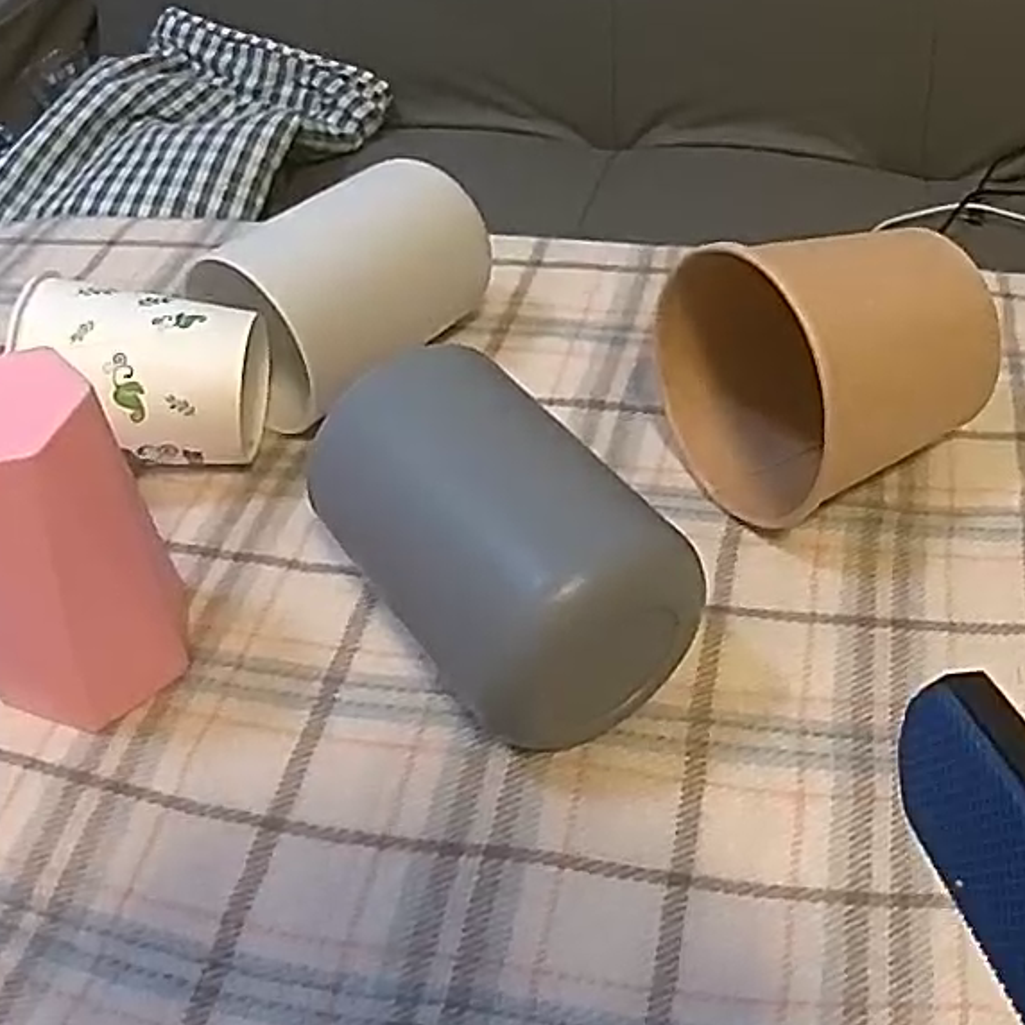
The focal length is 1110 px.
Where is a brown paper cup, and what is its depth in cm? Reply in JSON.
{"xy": [825, 368], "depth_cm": 28.9}
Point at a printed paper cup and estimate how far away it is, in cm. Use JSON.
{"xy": [140, 382], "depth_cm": 34.9}
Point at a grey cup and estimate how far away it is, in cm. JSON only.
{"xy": [499, 547], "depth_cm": 26.2}
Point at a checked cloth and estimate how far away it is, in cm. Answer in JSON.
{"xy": [160, 149], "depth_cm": 92.4}
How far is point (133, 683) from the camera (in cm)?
29.6
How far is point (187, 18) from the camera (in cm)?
108.8
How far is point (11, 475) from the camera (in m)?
0.251
